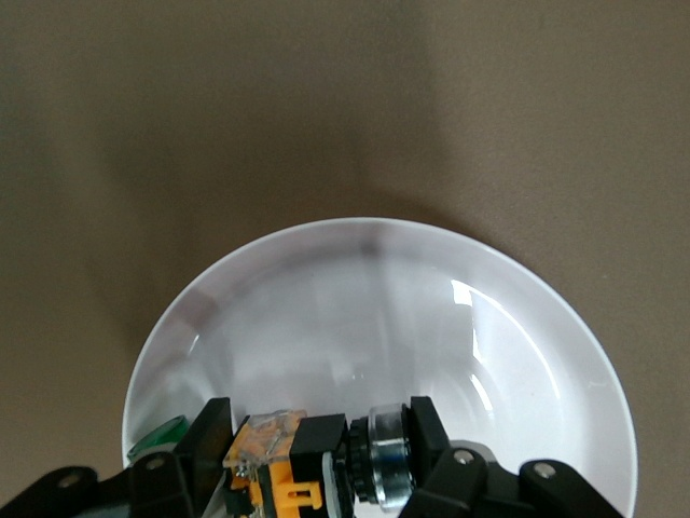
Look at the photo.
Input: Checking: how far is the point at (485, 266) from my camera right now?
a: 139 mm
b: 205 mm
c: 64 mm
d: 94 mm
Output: a: 139 mm
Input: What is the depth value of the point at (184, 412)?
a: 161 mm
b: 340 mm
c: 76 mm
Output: a: 161 mm
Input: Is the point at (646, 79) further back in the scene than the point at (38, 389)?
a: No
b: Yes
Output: a: No
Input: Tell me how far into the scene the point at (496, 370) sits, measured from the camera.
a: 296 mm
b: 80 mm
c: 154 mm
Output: c: 154 mm
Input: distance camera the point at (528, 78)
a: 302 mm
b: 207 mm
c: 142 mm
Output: c: 142 mm
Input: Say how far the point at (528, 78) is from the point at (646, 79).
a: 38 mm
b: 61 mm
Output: a: 38 mm
